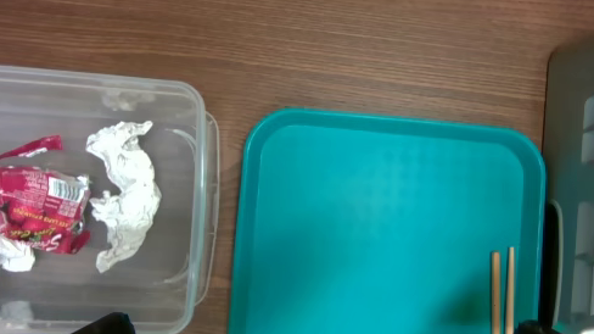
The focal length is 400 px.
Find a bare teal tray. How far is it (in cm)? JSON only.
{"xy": [385, 199], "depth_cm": 40.1}
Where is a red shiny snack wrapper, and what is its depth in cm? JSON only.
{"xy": [27, 200], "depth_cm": 34.7}
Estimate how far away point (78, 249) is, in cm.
35.4
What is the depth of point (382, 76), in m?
0.406
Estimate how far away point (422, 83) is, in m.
0.410
